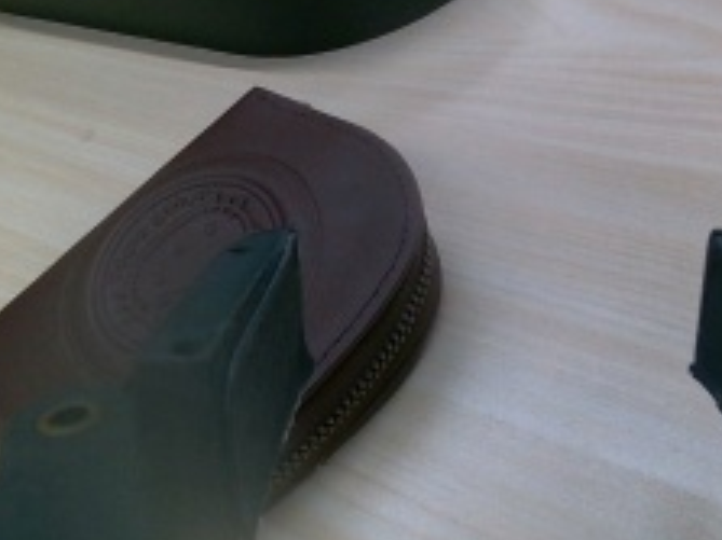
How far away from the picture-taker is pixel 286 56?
25.1 centimetres

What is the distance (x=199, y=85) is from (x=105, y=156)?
4.1 cm

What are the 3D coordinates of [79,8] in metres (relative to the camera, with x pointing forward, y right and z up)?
(0.293, -0.114, 0.107)

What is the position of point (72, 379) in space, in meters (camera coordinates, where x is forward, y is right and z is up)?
(0.156, -0.060, -0.023)

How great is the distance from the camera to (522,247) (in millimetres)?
177

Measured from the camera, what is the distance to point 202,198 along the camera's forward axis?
0.582 feet

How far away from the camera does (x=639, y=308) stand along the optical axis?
6.23 inches

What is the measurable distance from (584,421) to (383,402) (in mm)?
46

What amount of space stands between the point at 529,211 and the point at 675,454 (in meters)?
0.072

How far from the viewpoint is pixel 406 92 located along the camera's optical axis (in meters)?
0.223

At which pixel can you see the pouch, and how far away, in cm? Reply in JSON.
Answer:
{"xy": [325, 185], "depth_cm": 16.7}

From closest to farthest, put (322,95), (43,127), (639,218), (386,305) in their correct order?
1. (386,305)
2. (639,218)
3. (322,95)
4. (43,127)

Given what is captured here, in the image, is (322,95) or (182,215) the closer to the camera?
(182,215)

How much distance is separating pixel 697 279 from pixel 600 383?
0.035 meters

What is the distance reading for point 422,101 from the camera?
219 millimetres

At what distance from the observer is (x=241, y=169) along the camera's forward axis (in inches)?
7.04

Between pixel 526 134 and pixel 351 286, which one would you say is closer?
pixel 351 286

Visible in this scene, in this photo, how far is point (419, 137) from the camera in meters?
0.211
